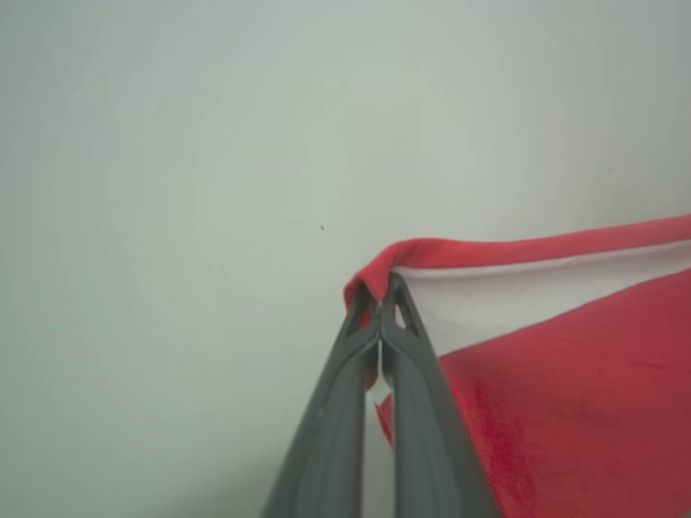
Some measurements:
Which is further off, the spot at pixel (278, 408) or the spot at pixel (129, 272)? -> spot at pixel (278, 408)
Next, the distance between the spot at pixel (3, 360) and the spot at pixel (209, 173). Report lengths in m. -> 0.328
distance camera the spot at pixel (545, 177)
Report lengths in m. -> 0.567
